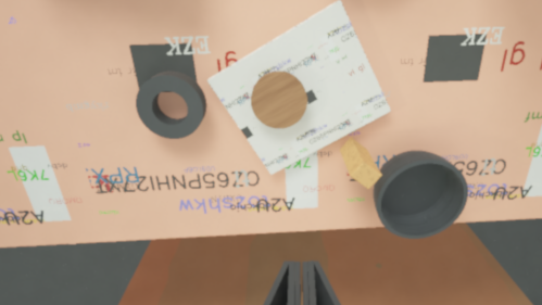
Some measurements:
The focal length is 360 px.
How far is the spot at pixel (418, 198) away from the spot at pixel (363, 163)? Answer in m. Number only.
0.12
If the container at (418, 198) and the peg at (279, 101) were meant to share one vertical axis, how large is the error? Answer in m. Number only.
0.18
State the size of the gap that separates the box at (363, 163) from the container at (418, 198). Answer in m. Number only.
0.02
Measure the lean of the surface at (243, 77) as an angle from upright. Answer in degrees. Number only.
90
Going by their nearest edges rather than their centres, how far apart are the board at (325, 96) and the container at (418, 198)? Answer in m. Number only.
0.05
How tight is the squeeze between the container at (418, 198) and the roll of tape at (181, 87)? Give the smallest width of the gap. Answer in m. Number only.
0.19
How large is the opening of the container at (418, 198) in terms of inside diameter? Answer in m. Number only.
0.09
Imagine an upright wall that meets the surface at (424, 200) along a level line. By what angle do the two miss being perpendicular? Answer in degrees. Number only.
0
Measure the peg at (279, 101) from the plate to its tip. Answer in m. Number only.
0.01
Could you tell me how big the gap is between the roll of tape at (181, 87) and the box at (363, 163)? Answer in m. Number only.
0.14
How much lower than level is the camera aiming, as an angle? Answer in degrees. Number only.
67
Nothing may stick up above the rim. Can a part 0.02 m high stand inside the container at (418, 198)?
yes
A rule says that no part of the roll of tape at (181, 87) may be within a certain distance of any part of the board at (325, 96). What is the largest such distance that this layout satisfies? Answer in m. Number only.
0.01
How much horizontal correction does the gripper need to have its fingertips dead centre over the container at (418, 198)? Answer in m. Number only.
0.17
